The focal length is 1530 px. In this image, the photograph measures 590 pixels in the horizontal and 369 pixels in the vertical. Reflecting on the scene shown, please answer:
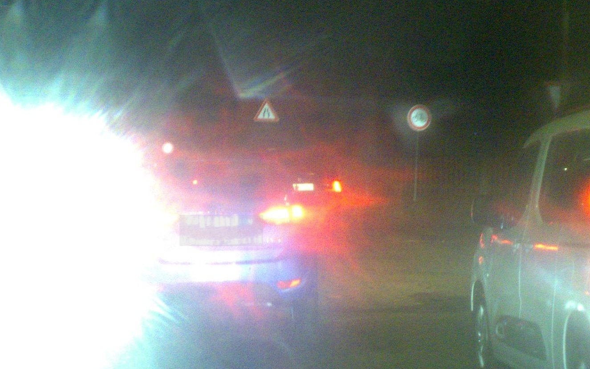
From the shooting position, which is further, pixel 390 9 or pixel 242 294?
pixel 390 9

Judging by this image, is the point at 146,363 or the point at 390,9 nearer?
the point at 146,363

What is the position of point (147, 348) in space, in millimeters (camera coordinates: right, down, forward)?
(-1195, 1317, 12405)

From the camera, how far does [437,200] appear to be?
119 feet

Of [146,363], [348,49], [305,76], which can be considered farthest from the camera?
[305,76]

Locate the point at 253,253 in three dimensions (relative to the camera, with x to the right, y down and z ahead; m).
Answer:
(-0.34, 0.56, 12.50)

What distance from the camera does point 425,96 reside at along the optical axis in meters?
36.0

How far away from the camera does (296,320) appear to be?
12.5 meters

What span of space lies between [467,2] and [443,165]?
384 centimetres

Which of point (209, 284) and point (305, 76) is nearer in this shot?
point (209, 284)

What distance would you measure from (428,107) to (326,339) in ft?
78.4

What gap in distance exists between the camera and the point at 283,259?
12566 mm

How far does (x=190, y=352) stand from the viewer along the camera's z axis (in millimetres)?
12404

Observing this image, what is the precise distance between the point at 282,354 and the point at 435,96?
24.0 meters

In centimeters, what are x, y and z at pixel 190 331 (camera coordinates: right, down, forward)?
(-85, 118, 1241)

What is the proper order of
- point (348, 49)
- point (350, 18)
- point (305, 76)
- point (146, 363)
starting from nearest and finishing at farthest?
1. point (146, 363)
2. point (350, 18)
3. point (348, 49)
4. point (305, 76)

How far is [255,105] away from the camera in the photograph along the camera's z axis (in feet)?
163

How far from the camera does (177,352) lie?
491 inches

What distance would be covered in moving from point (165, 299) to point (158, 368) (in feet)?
1.82

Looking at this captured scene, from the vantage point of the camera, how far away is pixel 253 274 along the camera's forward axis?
12506 mm

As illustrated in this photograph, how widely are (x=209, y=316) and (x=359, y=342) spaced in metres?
1.24

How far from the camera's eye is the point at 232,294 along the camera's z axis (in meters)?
12.5

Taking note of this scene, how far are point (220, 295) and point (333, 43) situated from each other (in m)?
30.8
